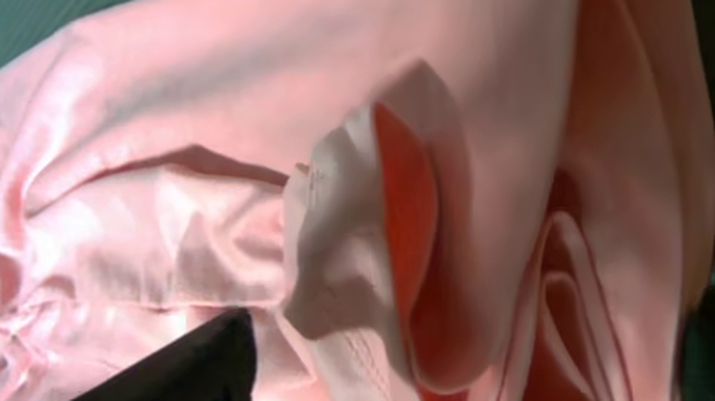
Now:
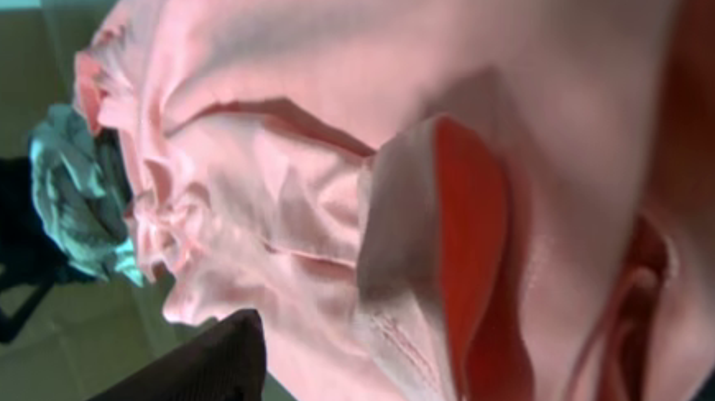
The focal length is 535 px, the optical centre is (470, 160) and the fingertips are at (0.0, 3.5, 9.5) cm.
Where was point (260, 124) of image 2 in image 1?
[162, 170]
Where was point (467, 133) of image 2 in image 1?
[399, 121]
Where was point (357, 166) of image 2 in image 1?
[276, 193]
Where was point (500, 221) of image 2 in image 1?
[432, 199]
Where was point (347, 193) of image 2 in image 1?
[263, 224]
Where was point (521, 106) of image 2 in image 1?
[451, 87]
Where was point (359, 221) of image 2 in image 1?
[279, 246]
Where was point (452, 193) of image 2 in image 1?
[391, 162]
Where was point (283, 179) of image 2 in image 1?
[185, 227]
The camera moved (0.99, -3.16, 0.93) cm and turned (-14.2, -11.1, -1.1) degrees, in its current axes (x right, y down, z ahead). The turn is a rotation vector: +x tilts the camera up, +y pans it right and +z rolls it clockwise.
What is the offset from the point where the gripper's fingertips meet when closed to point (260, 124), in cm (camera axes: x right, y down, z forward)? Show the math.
In image 1: (162, 170)
Lens distortion: small
With the camera's turn undone = (162, 170) rotated by (14.2, 11.1, 1.1) degrees = (283, 35)
Disparity in y = 35 − 124 = -89 px
Pixels from centre = 35 − 160 = -125 px
Depth = (focal length × move down − pixels from centre × move ahead) / disparity = (535 × (-3.16) − (-125) × 0.93) / (-89) = (-1690.6 − (-116.25)) / (-89) = -1574.35 / (-89) = 17.7 cm
Right of the camera = (x − centre x) × depth / focal length = (260 − 470) × 17.7 / 535 = -6.9 cm
Down from the camera = (y − centre y) × depth / focal length = (124 − 160) × 17.7 / 535 = -1.2 cm
From the fingertips = (right, down, depth) − fingertips = (-6.9, -1.2, 17.7) − (0.0, 3.5, 9.5) = (-6.9, -4.7, 8.2) cm
If I closed now, would that point be between the fingertips? no
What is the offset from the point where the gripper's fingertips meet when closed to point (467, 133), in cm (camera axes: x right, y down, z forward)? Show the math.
In image 1: (399, 121)
Lens distortion: small
With the camera's turn undone = (399, 121) rotated by (14.2, 11.1, 1.1) degrees = (505, -18)
Disparity in y = -18 − 133 = -151 px
Pixels from centre = -18 − 160 = -178 px
Depth = (focal length × move down − pixels from centre × move ahead) / disparity = (535 × (-3.16) − (-178) × 0.93) / (-151) = (-1690.6 − (-165.54)) / (-151) = -1525.06 / (-151) = 10.1 cm
Right of the camera = (x − centre x) × depth / focal length = (467 − 470) × 10.1 / 535 = -0.1 cm
Down from the camera = (y − centre y) × depth / focal length = (133 − 160) × 10.1 / 535 = -0.5 cm
From the fingertips = (right, down, depth) − fingertips = (-0.1, -0.5, 10.1) − (0.0, 3.5, 9.5) = (-0.1, -4.0, 0.6) cm
If I closed now, would that point be between the fingertips? no
